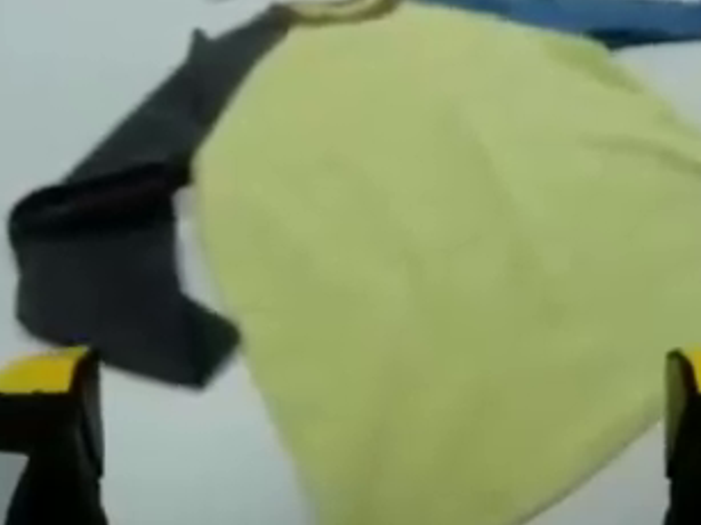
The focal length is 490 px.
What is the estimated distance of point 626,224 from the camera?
253 millimetres

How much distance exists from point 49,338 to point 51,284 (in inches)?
1.32

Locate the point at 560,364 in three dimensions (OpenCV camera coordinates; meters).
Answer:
(0.096, 0.052, 0.210)

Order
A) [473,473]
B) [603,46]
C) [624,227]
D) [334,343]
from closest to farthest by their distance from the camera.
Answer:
[473,473], [334,343], [624,227], [603,46]

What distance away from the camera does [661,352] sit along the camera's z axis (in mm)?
207

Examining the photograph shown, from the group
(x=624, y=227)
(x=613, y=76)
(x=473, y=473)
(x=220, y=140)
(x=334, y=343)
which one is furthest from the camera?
(x=613, y=76)

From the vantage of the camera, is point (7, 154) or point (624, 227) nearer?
point (624, 227)

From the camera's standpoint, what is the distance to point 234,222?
10.40 inches

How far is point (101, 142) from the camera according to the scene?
0.30 meters

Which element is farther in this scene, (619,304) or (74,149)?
(74,149)

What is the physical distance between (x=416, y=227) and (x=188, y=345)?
0.13 metres

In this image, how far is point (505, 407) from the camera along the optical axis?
0.659 ft

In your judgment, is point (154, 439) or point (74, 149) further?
point (74, 149)

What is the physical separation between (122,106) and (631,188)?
1.212 feet

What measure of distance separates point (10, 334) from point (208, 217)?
138 mm

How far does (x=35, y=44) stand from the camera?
40.3 cm

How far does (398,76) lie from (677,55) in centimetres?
29.5

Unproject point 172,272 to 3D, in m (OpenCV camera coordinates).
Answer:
(-0.093, 0.008, 0.243)

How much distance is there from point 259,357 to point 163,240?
0.09 m

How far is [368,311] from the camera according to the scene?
0.761 ft

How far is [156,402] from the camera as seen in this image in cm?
20.6

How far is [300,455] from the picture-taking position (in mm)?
194

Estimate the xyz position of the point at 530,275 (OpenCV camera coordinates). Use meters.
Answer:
(0.092, 0.009, 0.239)
